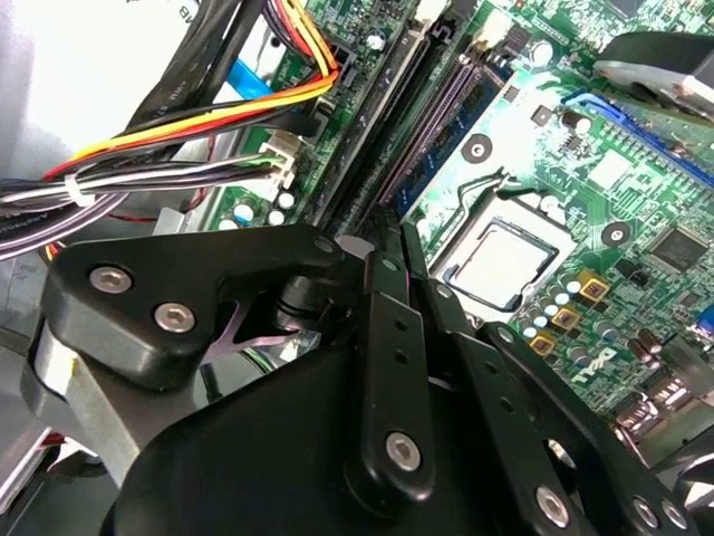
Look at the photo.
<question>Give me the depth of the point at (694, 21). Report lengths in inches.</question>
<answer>5.9 inches</answer>
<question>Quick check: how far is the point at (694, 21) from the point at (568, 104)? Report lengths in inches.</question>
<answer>2.0 inches</answer>
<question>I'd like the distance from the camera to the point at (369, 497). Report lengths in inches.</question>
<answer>2.5 inches</answer>
